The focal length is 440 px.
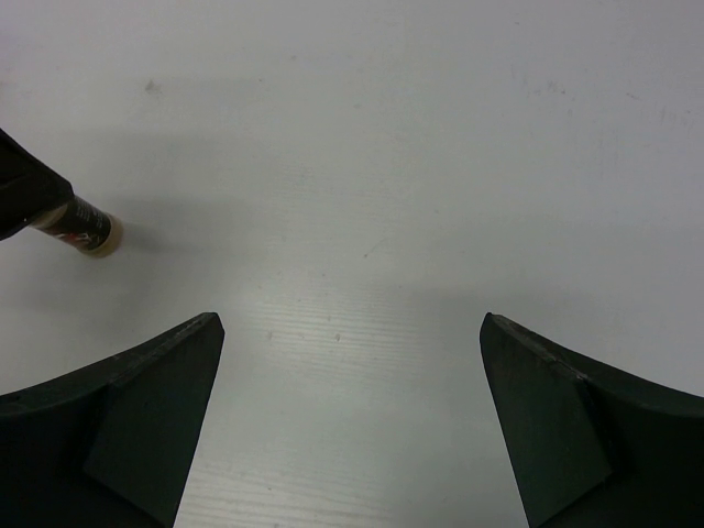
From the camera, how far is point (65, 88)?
426mm

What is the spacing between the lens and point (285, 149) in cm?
38.0

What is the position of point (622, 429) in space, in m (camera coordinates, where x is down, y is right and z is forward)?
(0.027, 0.044, 0.069)

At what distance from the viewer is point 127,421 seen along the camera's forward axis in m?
0.090

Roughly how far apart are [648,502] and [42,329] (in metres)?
0.412

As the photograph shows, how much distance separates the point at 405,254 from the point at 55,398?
0.925ft

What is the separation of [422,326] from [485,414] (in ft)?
0.242

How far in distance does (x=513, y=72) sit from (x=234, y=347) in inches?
13.14

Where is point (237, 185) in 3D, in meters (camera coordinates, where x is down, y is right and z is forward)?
(-0.066, -0.096, 0.373)

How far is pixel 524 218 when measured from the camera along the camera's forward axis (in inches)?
13.36

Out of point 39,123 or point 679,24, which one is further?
point 39,123

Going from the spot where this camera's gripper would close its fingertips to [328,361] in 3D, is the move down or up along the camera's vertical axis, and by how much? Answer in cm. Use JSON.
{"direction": "down", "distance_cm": 5.2}

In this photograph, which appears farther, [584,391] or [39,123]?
[39,123]

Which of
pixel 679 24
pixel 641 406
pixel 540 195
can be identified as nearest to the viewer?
pixel 641 406

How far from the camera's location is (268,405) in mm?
315

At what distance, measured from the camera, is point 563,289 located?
0.320m

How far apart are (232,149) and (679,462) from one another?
0.382 m

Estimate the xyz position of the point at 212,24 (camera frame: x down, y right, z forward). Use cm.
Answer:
(-23.9, -13.6, 43.3)

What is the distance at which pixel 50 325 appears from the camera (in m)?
0.351

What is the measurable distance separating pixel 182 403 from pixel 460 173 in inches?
11.72

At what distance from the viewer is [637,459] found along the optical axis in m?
0.065

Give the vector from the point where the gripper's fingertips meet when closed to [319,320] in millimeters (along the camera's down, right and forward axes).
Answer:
(24, -22, 181)

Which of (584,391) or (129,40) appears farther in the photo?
(129,40)

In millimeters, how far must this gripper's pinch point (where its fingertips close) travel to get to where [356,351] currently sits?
178

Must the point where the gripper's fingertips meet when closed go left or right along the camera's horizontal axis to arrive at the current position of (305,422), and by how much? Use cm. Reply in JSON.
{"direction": "left", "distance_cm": 3.1}

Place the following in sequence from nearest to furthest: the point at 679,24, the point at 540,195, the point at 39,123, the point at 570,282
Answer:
1. the point at 570,282
2. the point at 540,195
3. the point at 679,24
4. the point at 39,123

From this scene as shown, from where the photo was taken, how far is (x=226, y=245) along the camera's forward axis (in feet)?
1.171
